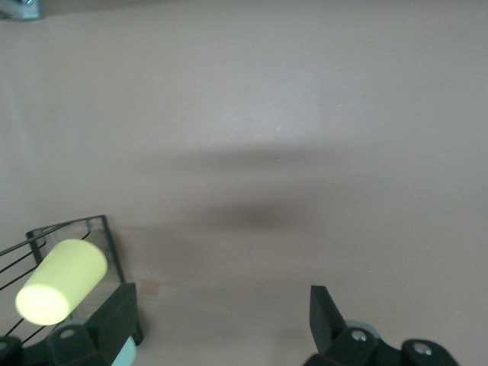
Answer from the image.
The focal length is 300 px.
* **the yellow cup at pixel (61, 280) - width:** 6.7 centimeters
